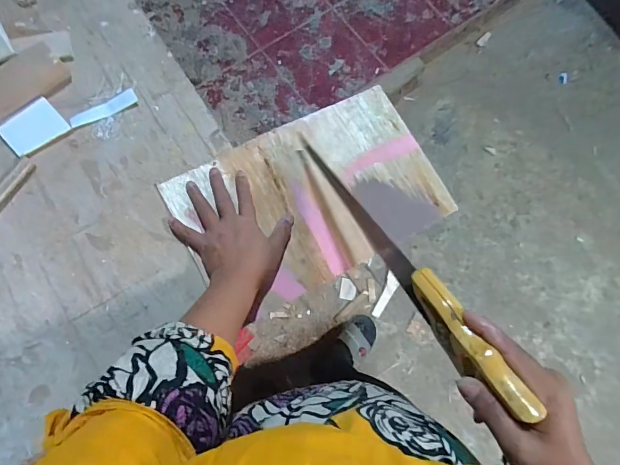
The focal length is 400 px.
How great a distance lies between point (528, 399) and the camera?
0.300m

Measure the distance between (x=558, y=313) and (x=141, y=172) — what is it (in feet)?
4.338

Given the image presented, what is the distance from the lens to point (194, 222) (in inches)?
20.43

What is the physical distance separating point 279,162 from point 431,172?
22.2 cm

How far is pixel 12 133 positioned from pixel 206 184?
0.851 ft

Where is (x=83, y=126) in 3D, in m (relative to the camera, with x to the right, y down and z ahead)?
(-0.311, -0.145, 0.534)

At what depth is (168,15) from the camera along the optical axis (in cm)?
124.8

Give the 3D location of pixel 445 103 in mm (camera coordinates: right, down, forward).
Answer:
(479, -460, 1450)

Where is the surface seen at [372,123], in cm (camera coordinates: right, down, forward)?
(9.1, -16.0, 59.3)

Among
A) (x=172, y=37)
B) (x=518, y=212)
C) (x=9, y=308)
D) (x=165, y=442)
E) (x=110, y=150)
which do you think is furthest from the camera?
(x=518, y=212)

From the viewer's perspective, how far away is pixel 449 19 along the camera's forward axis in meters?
1.388

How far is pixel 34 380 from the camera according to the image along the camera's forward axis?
445 mm

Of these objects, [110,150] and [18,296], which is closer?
[18,296]

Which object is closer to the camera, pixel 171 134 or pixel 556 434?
pixel 556 434

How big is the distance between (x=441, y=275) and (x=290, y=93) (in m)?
0.757

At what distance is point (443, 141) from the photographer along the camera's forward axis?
4.571ft

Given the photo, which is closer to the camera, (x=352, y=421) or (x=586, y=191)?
(x=352, y=421)

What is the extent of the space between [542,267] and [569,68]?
0.754 m

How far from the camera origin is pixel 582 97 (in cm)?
149.4

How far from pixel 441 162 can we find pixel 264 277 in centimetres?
105.7

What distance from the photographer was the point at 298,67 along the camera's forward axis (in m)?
1.266

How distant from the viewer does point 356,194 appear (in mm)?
567

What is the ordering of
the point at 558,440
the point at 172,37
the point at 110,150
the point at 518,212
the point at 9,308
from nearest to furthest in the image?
1. the point at 558,440
2. the point at 9,308
3. the point at 110,150
4. the point at 172,37
5. the point at 518,212
